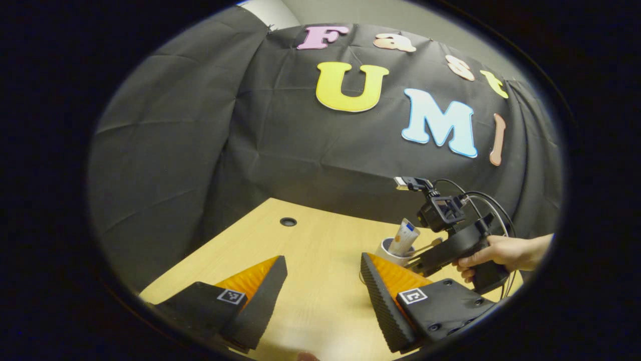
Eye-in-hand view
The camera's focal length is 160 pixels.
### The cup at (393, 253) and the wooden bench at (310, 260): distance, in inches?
About 8.5 inches

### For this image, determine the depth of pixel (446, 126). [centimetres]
About 56.4 centimetres

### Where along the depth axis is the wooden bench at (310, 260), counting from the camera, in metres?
About 0.384 metres

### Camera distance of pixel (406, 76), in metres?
About 0.576 metres

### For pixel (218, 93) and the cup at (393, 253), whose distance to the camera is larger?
Pixel (218, 93)

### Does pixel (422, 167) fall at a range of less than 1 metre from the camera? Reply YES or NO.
YES

